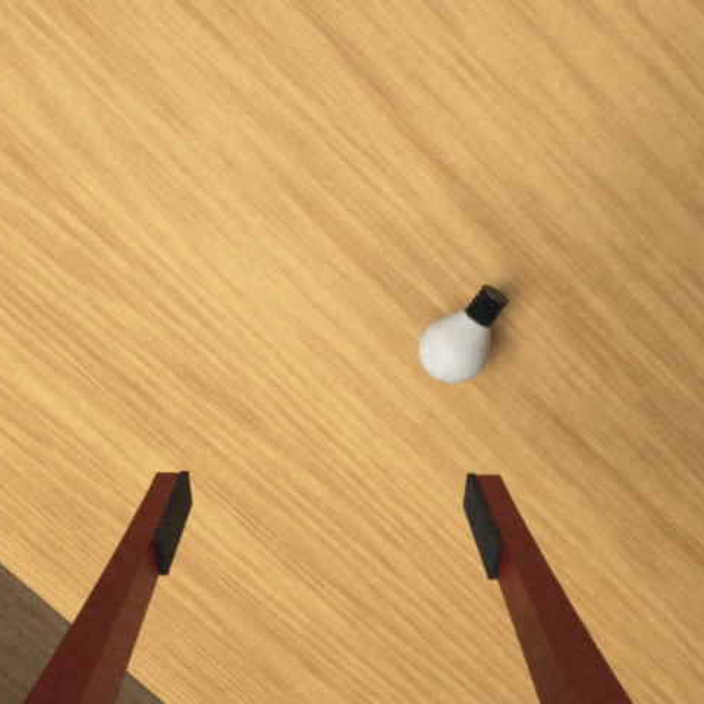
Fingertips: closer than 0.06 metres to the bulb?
nope
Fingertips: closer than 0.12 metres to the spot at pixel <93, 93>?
nope
